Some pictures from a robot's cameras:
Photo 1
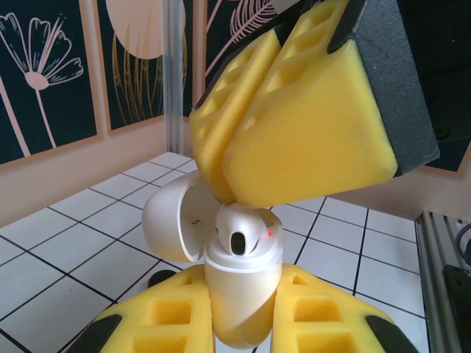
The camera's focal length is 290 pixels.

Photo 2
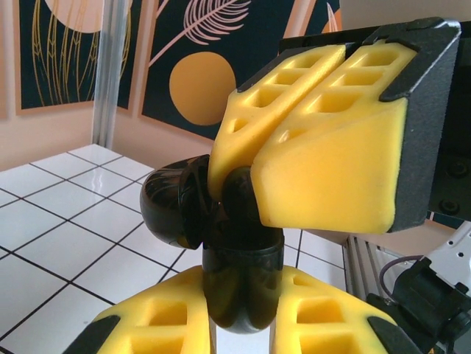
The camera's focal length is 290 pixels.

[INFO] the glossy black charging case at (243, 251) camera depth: 0.06m
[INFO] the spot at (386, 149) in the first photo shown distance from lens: 0.06m
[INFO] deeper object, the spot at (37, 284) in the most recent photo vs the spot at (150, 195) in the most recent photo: the spot at (37, 284) in the most recent photo
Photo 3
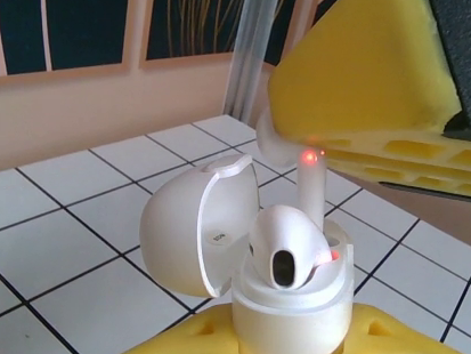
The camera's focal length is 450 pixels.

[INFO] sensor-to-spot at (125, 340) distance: 0.39m
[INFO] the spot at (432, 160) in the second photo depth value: 0.08m
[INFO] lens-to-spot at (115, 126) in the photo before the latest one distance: 0.82m
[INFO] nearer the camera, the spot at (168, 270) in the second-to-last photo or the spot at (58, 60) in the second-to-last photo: the spot at (168, 270) in the second-to-last photo
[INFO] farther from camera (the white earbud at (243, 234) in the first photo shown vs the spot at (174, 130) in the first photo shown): the spot at (174, 130) in the first photo shown
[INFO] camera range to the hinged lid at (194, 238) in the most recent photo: 0.07m
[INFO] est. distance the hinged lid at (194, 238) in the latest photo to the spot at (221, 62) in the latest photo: 0.77m
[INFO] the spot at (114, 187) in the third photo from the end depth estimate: 0.69m
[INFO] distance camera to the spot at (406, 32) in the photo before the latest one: 0.09m
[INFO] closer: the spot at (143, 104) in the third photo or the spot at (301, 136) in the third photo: the spot at (301, 136) in the third photo
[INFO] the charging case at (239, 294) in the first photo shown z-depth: 0.07m
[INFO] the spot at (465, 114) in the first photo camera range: 0.10m
